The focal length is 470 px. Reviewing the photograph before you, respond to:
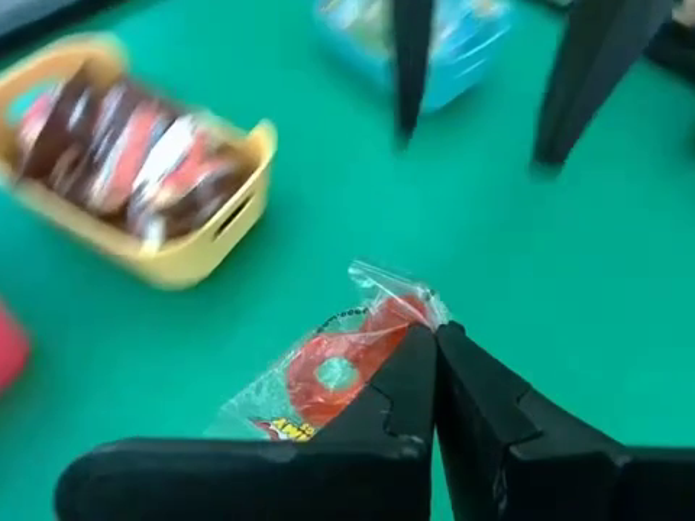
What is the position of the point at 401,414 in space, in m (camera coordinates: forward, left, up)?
(0.063, -0.007, -0.021)

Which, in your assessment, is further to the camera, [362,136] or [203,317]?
[362,136]

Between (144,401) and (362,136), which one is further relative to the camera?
(362,136)

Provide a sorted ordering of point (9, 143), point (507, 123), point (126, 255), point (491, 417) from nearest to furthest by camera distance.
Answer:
1. point (491, 417)
2. point (126, 255)
3. point (9, 143)
4. point (507, 123)

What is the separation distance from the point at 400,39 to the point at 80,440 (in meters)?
0.24

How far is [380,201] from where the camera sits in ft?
1.07

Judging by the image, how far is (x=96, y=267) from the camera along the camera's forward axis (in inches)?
11.24

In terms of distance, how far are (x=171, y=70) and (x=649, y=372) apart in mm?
403

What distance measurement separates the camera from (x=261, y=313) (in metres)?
0.28

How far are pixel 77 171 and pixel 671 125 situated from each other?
0.46m

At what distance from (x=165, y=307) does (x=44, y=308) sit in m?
0.07

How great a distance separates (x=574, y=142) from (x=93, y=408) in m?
0.25

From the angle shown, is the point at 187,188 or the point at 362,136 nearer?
the point at 187,188

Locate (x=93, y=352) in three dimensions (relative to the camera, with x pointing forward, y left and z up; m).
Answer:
(0.261, 0.137, -0.050)

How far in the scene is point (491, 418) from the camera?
0.203 feet

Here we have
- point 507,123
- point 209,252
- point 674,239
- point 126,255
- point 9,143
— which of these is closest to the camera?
point 126,255

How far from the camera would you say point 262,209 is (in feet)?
0.97

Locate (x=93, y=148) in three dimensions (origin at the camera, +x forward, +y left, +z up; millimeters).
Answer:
(258, 136, 60)

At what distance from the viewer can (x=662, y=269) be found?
31.9 cm

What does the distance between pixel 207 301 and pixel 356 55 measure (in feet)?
0.73

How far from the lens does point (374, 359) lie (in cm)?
11.3

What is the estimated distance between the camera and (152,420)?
245 millimetres

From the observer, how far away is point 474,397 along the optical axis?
0.07 metres
